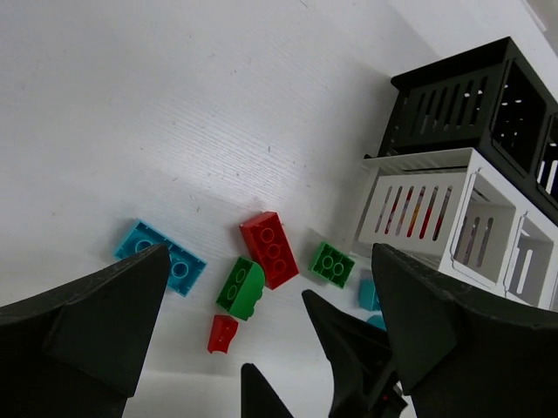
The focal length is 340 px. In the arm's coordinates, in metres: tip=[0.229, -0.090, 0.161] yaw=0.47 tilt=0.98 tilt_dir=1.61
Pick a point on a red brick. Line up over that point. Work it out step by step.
Red brick: at (269, 248)
Going straight down, the gripper lands at: (177, 229)
Error right in the image ≈ 0.079 m
Error up in the image ≈ -0.021 m
Image right, in the arm's axes = (cos(yaw), sin(yaw)) = (cos(0.47), sin(0.47)) = (0.892, 0.453)
Image up, in the arm's axes = (-sin(yaw), cos(yaw)) = (-0.453, 0.892)
Move = error right · image right + error up · image up = 0.079 · (0.892, 0.453) + (-0.021) · (-0.453, 0.892) = (0.080, 0.017) m
Goal = tip + move = (0.229, -0.090) + (0.080, 0.017) = (0.309, -0.073) m
Length of the move = √(0.080² + 0.017²) = 0.082 m
Already lined up (within 0.02 m)? 0.082 ≥ 0.02, so no
